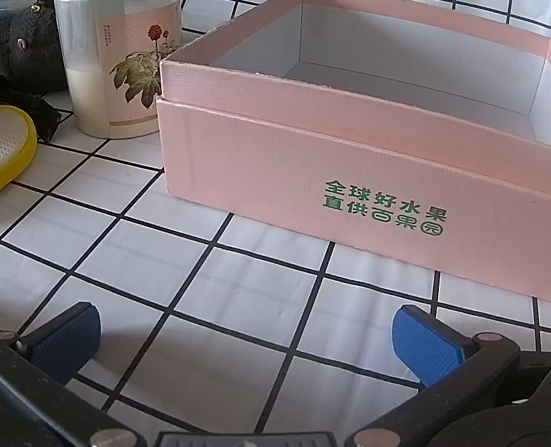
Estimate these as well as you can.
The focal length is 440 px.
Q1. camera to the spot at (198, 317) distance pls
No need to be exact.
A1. around 15cm

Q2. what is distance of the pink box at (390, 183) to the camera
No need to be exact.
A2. around 16cm

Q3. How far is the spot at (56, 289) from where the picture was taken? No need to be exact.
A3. around 16cm

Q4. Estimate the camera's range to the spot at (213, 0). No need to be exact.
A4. around 36cm

